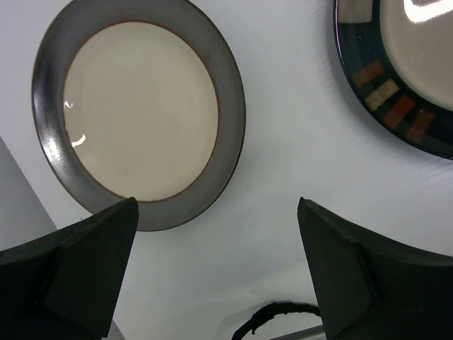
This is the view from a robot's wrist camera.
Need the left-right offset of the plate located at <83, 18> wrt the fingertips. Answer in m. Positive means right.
-0.124
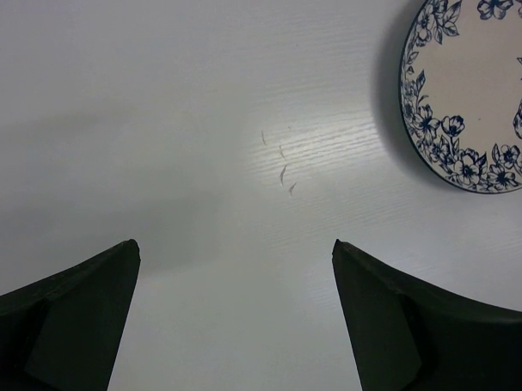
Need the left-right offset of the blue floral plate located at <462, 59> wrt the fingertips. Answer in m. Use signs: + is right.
+0.215
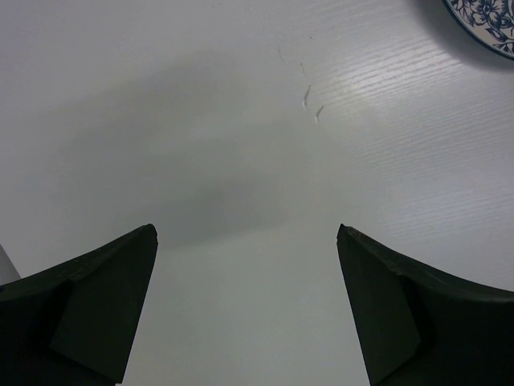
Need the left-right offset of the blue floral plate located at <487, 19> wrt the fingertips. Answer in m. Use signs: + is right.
+0.170
